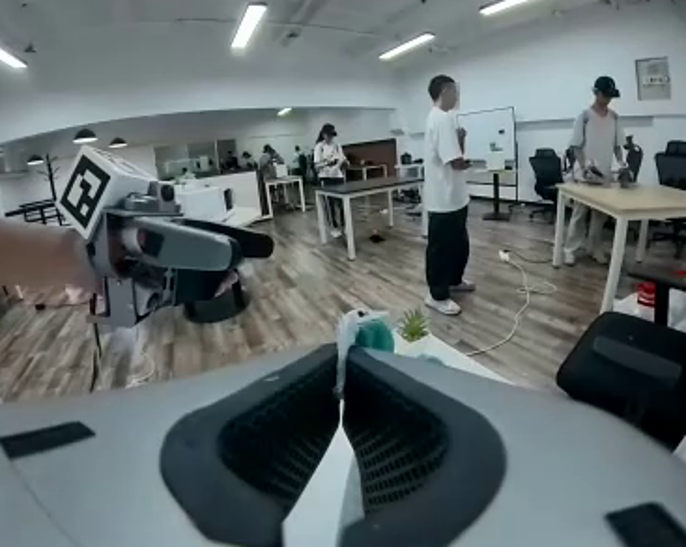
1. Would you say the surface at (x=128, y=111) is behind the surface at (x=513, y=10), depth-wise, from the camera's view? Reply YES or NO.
YES
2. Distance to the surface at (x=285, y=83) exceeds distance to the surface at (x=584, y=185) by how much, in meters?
2.6 meters
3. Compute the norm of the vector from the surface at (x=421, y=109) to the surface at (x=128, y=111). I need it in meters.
5.8 meters
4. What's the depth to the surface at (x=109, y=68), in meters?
3.1 meters
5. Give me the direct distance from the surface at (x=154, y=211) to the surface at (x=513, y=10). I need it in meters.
5.3 meters
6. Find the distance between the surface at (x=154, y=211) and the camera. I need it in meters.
0.2 meters
